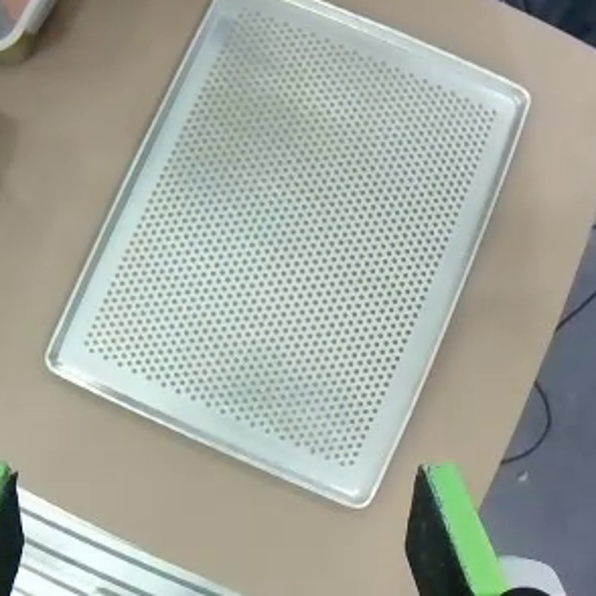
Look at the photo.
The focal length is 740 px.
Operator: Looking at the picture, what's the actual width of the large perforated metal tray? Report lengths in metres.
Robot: about 0.310 m
